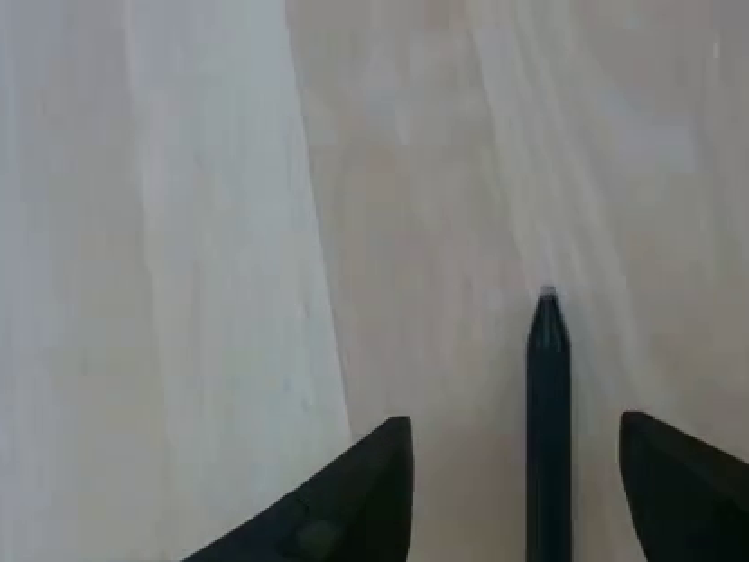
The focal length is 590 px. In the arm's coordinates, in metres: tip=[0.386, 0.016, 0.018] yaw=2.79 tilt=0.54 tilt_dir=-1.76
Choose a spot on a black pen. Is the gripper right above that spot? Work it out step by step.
Black pen: pixel (549, 474)
Spot straight below the gripper: (513, 433)
Offset right in the image ~ 0.008 m
Offset up in the image ~ -0.009 m
Image right, in the arm's axes = (cos(yaw), sin(yaw)) = (cos(2.79), sin(2.79)) = (-0.939, 0.344)
Image up, in the arm's axes = (-sin(yaw), cos(yaw)) = (-0.344, -0.939)
Move = offset right * image right + offset up * image up = 0.008 * (-0.939, 0.344) + (-0.009) * (-0.344, -0.939) = (-0.004, 0.011) m
Goal = tip + move = (0.386, 0.016) + (-0.004, 0.011) = (0.382, 0.027) m
Distance to move = sqrt((-0.004)**2 + 0.011**2) = 0.012 m
Lined up (within 0.02 m)? 0.012 < 0.02, so yes
